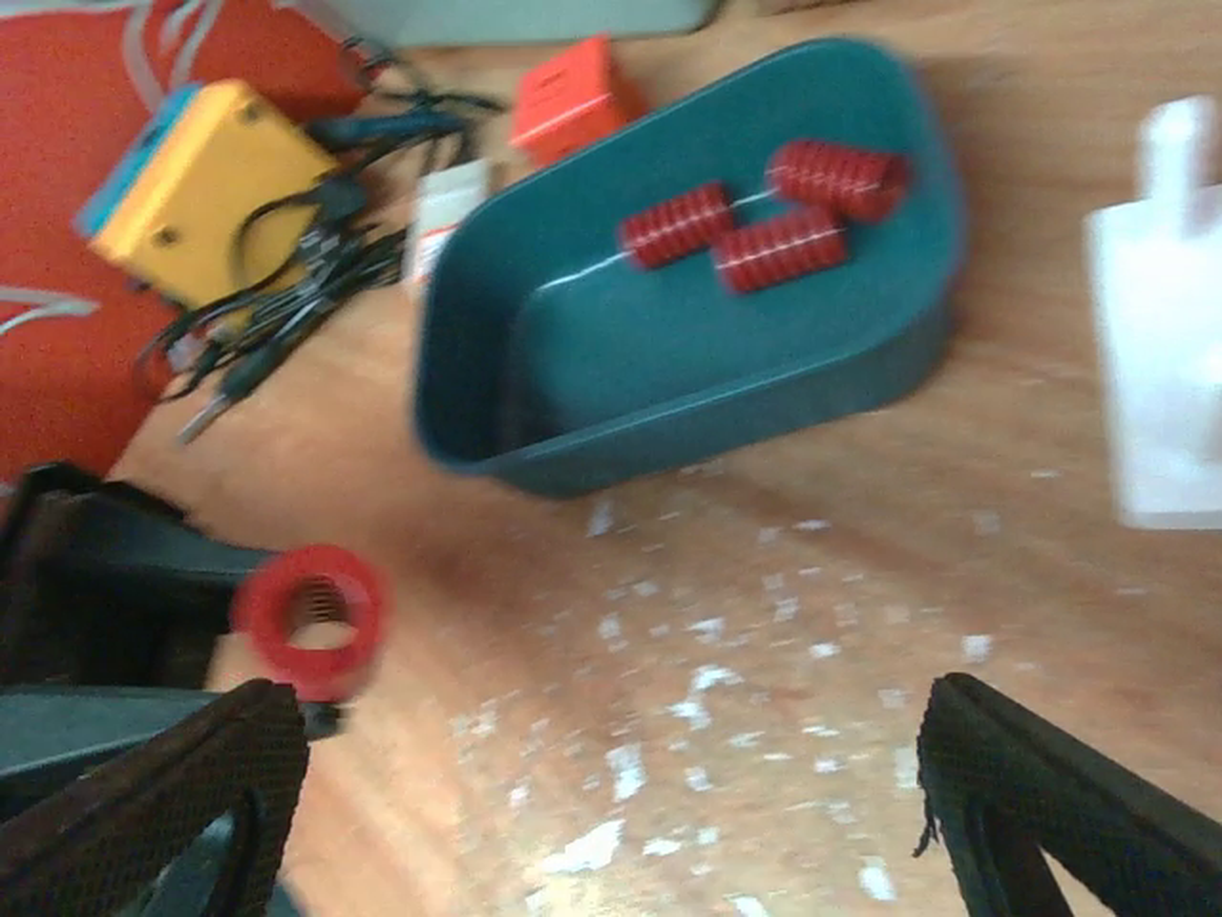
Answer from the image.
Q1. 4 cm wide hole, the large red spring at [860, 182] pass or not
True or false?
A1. True.

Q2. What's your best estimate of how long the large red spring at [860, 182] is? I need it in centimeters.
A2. About 6 cm.

